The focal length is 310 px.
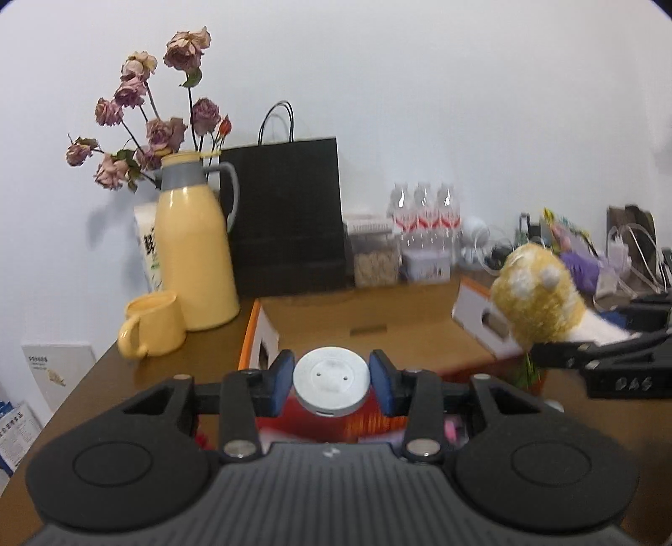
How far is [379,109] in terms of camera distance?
0.688 meters

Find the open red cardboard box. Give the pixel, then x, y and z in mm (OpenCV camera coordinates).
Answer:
[361, 319], at (44, 61, 484)

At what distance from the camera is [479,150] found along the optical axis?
29.26 inches

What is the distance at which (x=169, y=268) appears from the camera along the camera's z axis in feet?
1.597

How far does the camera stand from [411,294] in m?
0.487

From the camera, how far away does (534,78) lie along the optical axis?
0.684 meters

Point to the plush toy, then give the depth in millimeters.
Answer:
(538, 303), 155 millimeters

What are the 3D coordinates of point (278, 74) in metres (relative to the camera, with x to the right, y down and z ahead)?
(-0.133, -0.500, 0.635)

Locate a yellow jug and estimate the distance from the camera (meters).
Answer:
[193, 252], 0.488 meters

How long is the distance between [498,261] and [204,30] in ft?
2.792

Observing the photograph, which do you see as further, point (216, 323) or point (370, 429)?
point (216, 323)

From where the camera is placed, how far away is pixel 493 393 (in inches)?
3.34

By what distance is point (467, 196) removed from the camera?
777mm

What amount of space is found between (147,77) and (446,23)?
780 mm

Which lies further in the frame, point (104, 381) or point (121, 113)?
point (121, 113)

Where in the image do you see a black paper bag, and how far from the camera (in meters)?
(286,219), 0.638 meters

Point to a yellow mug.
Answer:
[153,330]

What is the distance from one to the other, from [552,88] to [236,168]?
1015 millimetres

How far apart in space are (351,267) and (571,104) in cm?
97.6

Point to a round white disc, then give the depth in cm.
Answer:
[332, 387], 13.1 cm

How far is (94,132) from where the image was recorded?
1.971 ft

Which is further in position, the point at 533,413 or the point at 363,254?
the point at 363,254

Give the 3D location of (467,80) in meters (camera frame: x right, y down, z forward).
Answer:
(0.371, -0.554, 0.679)
